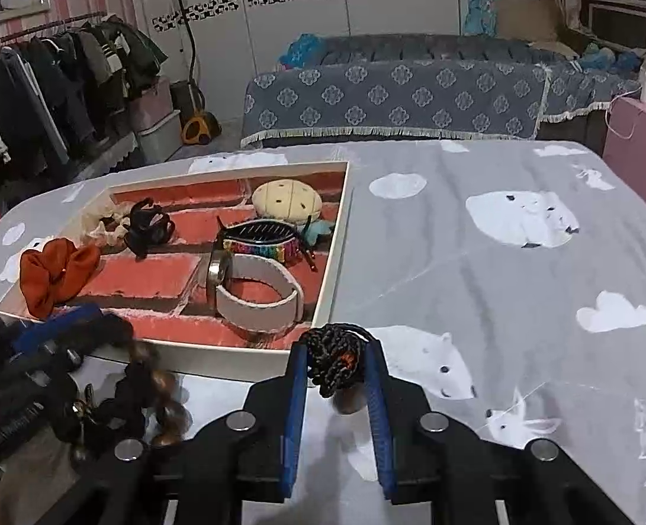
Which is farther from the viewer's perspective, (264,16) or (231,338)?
(264,16)

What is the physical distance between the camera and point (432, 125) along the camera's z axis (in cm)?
136.5

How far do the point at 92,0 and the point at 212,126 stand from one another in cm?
168.0

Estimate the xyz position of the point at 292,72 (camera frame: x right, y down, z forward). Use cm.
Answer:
(-12.2, -75.0, 130.5)

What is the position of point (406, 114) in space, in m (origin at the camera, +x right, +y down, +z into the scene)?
(0.331, -0.592, 1.352)

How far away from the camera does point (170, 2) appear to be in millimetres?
2605

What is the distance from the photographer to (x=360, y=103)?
1.34 metres

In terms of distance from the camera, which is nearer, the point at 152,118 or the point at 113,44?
the point at 113,44

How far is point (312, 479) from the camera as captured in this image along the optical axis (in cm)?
15.9

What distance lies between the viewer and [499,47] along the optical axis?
225.4 centimetres

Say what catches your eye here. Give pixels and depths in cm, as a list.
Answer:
- white tray (332, 266): 24.8 cm

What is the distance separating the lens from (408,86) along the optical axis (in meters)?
1.29

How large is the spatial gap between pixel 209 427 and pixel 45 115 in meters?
1.97

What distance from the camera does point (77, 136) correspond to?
5.071 feet

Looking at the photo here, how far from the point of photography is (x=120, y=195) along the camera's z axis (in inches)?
16.88

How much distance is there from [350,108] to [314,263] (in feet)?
4.05

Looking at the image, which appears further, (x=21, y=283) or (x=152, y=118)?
(x=152, y=118)

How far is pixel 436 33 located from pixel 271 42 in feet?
4.93
